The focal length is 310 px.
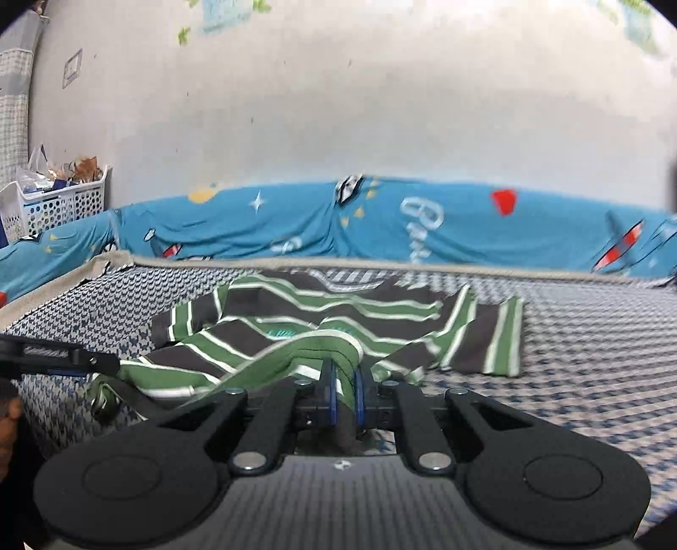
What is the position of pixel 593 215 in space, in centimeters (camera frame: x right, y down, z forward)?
(54.2, -17.1, 50.8)

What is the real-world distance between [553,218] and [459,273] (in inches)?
9.76

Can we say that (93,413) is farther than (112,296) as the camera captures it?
No

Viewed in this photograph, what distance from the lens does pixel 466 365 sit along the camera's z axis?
1.036 feet

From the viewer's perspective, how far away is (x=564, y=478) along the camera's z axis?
0.042 m

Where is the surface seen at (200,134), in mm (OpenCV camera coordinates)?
(-385, -431, 708)

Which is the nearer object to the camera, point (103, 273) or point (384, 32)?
point (384, 32)

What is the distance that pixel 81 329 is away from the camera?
15.87 inches

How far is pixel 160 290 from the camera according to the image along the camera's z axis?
1.840 ft

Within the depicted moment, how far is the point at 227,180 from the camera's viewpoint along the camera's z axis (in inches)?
29.26

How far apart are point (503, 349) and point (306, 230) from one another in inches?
17.89

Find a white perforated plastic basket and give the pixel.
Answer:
[63, 207]

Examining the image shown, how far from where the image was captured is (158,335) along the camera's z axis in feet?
1.295

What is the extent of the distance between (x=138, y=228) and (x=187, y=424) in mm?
885

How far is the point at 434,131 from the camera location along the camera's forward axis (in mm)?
602

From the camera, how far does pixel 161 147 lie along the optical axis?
739 millimetres

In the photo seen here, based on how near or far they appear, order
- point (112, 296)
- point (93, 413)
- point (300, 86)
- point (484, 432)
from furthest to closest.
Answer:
1. point (300, 86)
2. point (112, 296)
3. point (93, 413)
4. point (484, 432)
